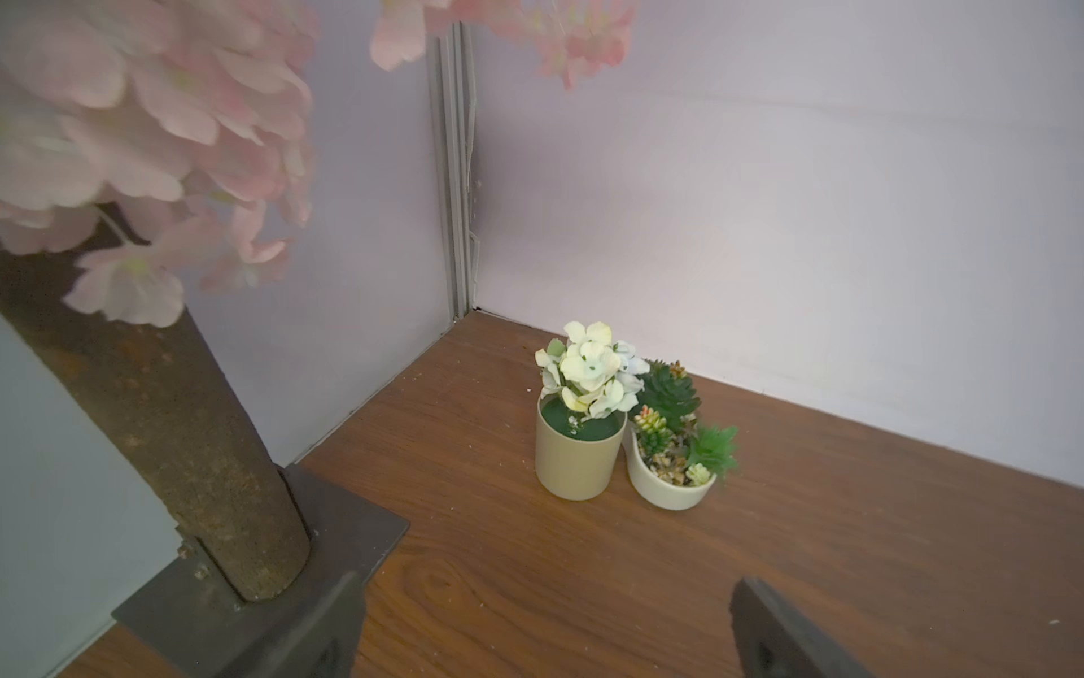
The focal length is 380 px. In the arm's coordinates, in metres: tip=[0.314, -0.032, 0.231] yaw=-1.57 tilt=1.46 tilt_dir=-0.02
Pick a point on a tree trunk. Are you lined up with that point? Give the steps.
Tree trunk: pixel (176, 422)
Where the gripper would land if it went straight down: below the picture
Error right in the picture ≈ -0.165 m
Error up in the picture ≈ 0.083 m
Picture right, in the arm's axes = (cos(yaw), sin(yaw)) = (cos(-1.57), sin(-1.57)) = (0.001, -1.000)
Picture up, in the arm's axes = (-sin(yaw), cos(yaw)) = (1.000, 0.001)
Move = error right × picture right + error up × picture up = -0.165 × (0.001, -1.000) + 0.083 × (1.000, 0.001) = (0.083, 0.165) m
Goal = tip + move = (0.314, -0.032) + (0.083, 0.165) = (0.397, 0.133) m
Distance to move = √(0.083² + 0.165²) = 0.185 m
Lined up (within 0.02 m)? 0.185 ≥ 0.02, so no
